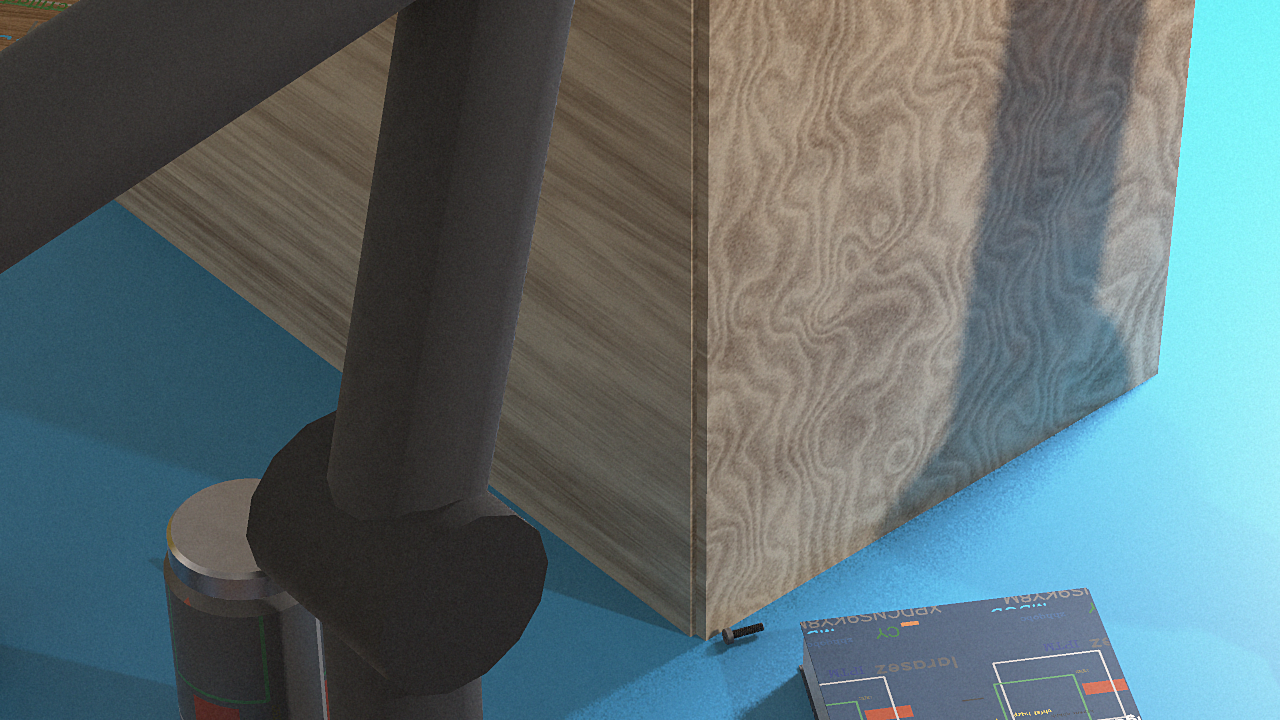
nearest pick (the spot at (206, 274), the jar seen at (236, 619)): The jar seen at (236, 619)
depth to the bolt seen at (740, 632): 1.7 m
foreground pick, the spot at (491, 531) vs the spot at (4, 37): The spot at (491, 531)
range to the spot at (927, 403): 1.7 m
distance between the bolt seen at (740, 632) and the jar seen at (236, 619): 0.3 m
the spot at (1153, 351) depth value: 1.8 m
larger camera distance the spot at (473, 480) or the spot at (323, 74): The spot at (323, 74)
